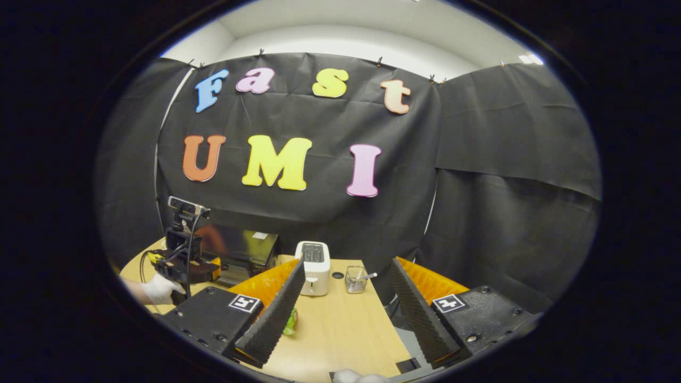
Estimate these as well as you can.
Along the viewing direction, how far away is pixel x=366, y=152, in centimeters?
approximately 85.6 cm
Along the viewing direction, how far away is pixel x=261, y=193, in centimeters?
approximately 83.3 cm
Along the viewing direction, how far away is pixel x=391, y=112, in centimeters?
approximately 83.7 cm
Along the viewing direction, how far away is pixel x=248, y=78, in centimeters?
approximately 69.6 cm
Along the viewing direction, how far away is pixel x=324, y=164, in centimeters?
approximately 85.8 cm
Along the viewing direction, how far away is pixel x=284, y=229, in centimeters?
approximately 86.5 cm
